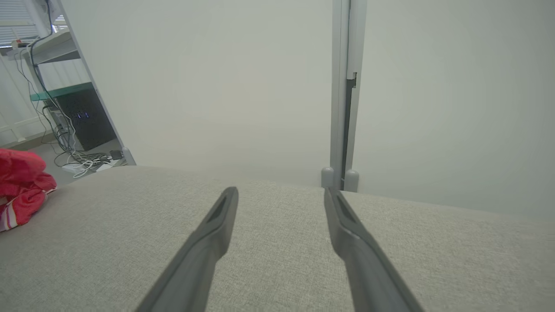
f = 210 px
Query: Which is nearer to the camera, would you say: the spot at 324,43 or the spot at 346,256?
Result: The spot at 346,256 is closer to the camera.
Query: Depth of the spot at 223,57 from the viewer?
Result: I'd estimate 0.624 m.
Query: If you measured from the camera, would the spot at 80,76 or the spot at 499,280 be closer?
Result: The spot at 499,280 is in front.
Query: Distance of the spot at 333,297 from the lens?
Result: It's 0.188 m away.
